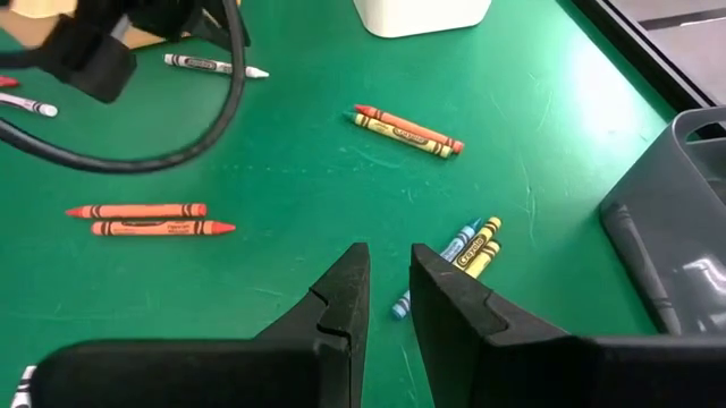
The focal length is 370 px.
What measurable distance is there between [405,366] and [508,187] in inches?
5.83

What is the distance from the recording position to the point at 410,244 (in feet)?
0.813

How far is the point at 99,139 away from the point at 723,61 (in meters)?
2.333

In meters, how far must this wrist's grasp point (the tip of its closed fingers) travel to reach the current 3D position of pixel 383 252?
0.136

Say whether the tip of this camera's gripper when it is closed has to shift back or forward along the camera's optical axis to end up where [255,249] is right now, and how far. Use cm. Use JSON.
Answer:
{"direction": "forward", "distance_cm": 13.3}

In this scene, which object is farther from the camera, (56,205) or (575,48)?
(575,48)

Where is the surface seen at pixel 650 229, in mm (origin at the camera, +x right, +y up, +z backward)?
(175, -18, -220)

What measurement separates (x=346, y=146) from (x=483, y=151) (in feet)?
0.353

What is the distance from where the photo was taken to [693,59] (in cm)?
162.7

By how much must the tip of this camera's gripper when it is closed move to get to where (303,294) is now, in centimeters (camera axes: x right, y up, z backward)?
(-4.6, -4.0, -12.0)

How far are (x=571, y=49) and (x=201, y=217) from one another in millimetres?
363

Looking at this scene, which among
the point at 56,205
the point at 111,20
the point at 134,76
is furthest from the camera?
the point at 134,76

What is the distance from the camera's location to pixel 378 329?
0.220 meters

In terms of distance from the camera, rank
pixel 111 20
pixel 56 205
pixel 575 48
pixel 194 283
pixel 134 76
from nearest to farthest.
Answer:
pixel 111 20 < pixel 194 283 < pixel 56 205 < pixel 134 76 < pixel 575 48

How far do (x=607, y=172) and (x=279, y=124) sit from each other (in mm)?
259

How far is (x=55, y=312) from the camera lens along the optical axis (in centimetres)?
21.8

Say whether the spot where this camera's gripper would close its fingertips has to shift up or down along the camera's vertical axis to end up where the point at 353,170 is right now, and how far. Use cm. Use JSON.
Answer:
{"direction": "up", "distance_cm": 4.1}

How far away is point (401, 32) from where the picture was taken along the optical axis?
0.344m

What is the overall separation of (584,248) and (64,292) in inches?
13.30

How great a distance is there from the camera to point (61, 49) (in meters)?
0.188

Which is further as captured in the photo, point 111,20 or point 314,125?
point 314,125

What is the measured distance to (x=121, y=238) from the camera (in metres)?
0.242

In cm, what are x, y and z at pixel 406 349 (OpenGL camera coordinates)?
(2.7, -8.8, -21.5)

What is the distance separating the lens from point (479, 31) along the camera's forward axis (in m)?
0.360

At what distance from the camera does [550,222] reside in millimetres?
259

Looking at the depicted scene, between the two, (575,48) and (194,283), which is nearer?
(194,283)

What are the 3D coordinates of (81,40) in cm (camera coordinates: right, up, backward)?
(-14.3, 8.2, -18.7)
